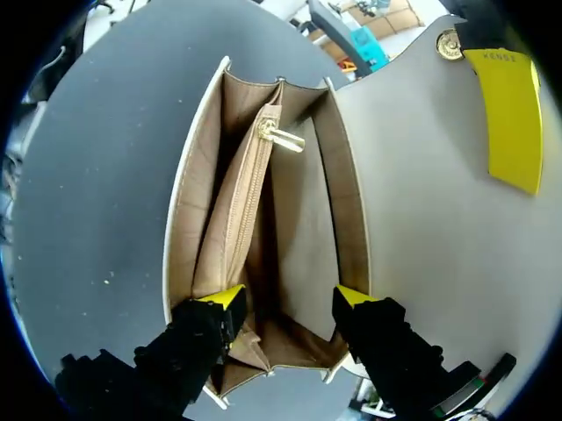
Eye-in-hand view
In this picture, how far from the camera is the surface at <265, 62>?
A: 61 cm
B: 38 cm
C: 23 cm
C
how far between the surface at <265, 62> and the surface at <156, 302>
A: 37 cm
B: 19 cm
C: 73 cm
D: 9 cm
A
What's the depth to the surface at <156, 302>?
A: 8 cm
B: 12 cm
B
